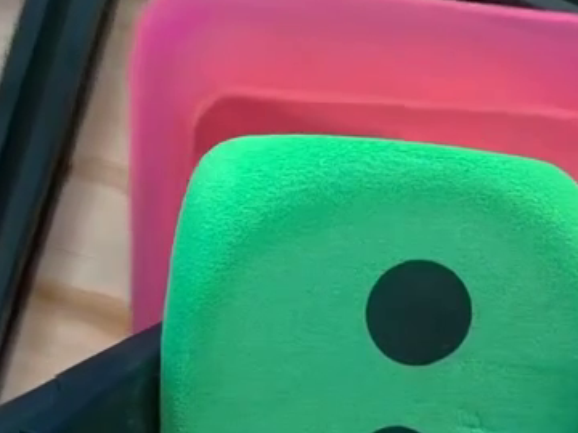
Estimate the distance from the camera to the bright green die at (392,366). 0.081 metres
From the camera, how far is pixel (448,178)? 0.080 metres
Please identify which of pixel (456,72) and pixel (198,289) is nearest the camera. pixel (198,289)
